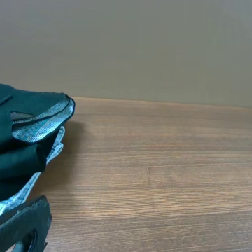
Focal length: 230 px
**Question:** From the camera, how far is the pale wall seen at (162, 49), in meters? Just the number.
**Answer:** 0.559

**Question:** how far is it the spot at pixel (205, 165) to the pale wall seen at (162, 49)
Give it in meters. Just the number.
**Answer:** 0.314

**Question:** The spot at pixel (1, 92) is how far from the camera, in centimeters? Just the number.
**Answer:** 42.8

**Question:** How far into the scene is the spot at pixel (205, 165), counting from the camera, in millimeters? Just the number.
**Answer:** 398

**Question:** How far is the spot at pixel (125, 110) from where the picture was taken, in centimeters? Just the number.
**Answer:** 56.6

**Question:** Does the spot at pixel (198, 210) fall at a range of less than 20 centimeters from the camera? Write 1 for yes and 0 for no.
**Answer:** 0

